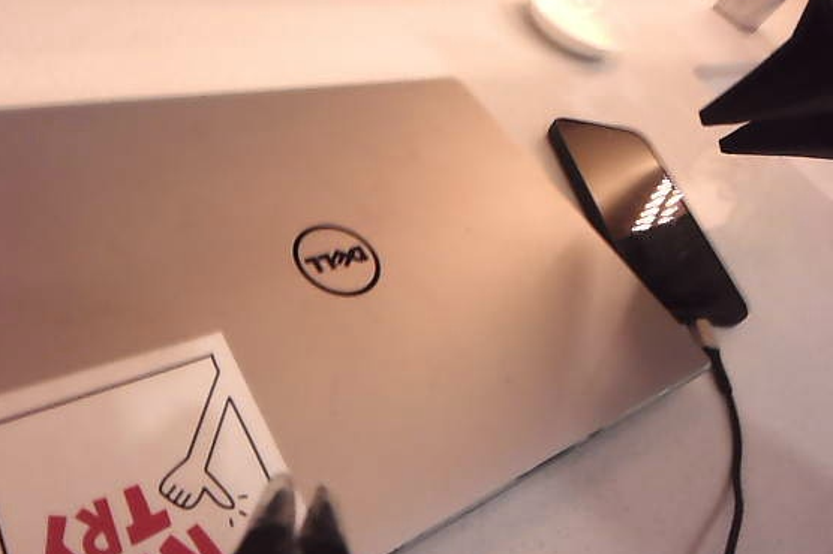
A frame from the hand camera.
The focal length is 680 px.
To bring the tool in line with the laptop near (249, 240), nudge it left.
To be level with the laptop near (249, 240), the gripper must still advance 18.5 cm.
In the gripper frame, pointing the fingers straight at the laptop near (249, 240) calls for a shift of 4.2 cm to the left and 5.9 cm down.
